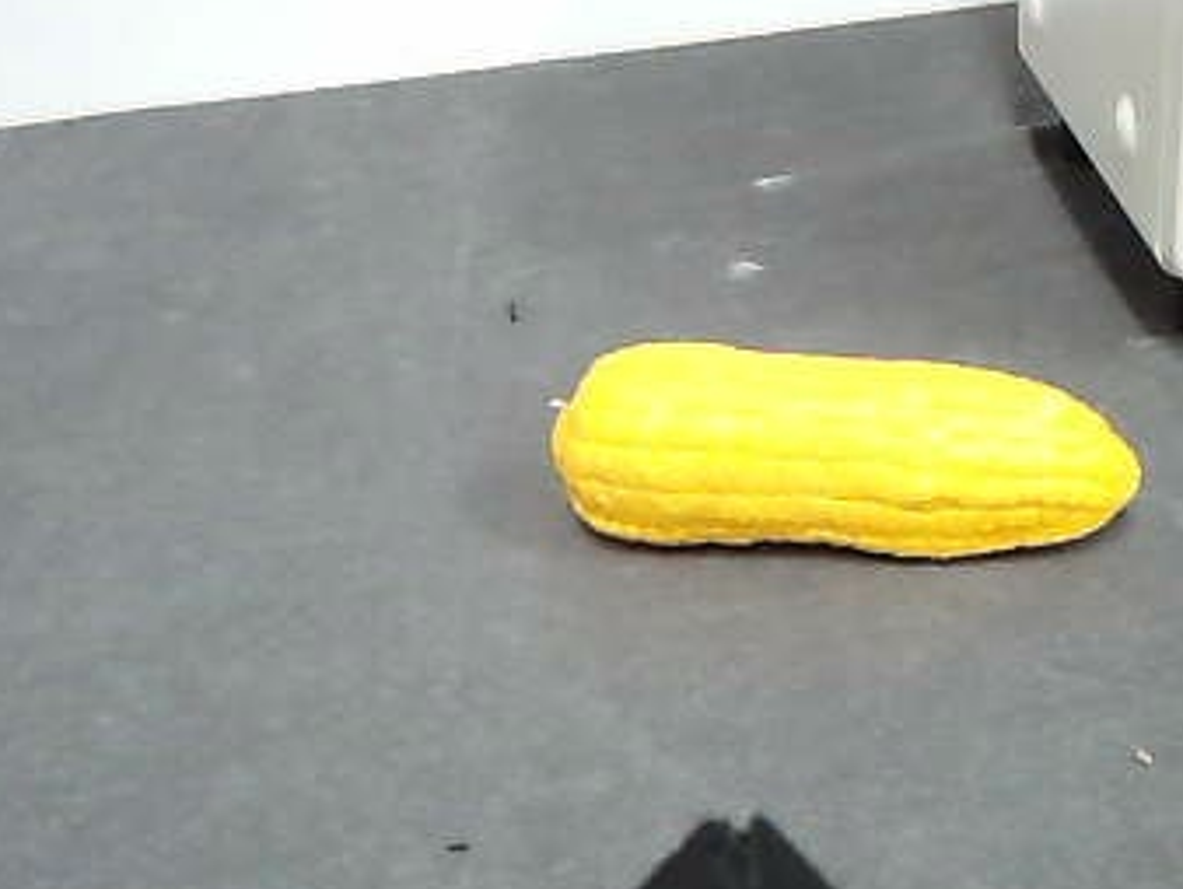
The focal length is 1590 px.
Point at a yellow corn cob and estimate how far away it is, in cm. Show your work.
Pixel: (687, 442)
Edge pixels: (554, 437), (1138, 467)
Size in the image = sqrt((1138 - 554)^2 + (467 - 437)^2) = 585 px
Physical size ≈ 13.5 cm
Depth = focal length * physical size / size in the image = 1590 * 13.5 / 585 = 36.7 cm
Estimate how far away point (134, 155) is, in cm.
68.6
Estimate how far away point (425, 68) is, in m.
0.750
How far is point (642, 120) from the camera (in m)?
0.659
